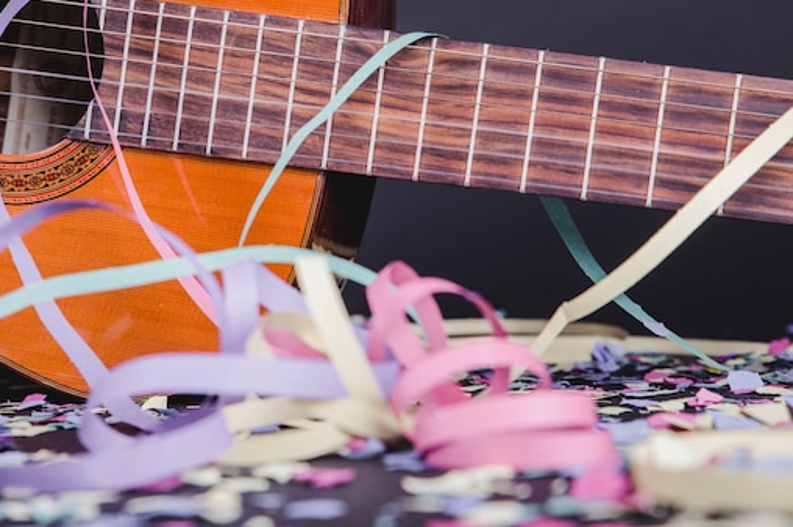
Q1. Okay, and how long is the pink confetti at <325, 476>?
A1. 20 mm

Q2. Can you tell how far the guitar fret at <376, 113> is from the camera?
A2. 775 mm

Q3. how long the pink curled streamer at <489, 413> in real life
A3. 101 mm

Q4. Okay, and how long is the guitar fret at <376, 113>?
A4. 61 mm

